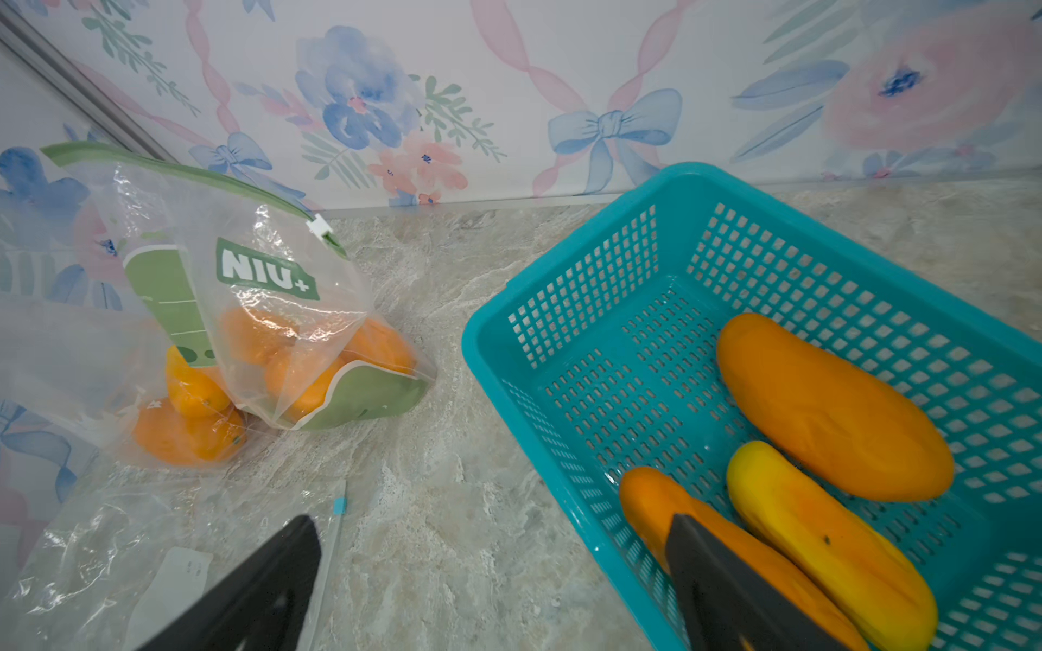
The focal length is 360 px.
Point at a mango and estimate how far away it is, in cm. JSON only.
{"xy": [830, 412], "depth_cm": 26.1}
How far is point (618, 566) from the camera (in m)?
0.203
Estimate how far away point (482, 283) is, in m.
0.460
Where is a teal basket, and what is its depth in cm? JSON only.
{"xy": [591, 344], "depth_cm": 38.7}
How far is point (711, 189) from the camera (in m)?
0.322
